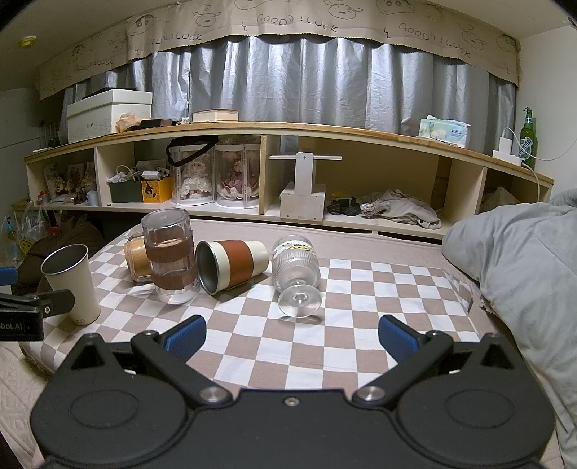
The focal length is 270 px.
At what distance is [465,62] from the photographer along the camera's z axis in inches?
28.74

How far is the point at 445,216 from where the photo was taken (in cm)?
91.1

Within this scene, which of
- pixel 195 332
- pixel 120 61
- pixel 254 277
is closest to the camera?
pixel 195 332

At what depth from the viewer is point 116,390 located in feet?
0.157

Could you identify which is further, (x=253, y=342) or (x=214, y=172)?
(x=214, y=172)

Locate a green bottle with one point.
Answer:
(528, 138)

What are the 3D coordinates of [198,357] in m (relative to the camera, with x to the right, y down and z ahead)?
(-0.116, 0.129, 0.289)

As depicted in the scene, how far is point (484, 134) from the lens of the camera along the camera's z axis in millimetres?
838

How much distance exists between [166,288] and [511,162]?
1036 millimetres

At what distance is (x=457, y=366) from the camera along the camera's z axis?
0.249ft

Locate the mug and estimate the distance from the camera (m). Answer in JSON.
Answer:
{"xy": [170, 254], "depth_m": 0.341}

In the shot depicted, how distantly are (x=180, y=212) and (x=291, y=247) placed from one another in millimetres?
172

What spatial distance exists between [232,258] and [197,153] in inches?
24.00

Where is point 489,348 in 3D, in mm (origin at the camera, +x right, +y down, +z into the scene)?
(66, 33, 68)

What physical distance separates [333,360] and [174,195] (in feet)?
2.781

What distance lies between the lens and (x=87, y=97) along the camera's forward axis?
2.203 feet

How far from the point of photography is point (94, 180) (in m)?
0.962

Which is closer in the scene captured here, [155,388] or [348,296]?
[155,388]

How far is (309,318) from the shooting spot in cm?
36.5

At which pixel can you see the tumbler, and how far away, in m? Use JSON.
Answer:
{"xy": [231, 266], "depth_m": 0.383}

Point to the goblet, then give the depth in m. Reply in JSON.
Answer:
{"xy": [296, 273], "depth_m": 0.383}
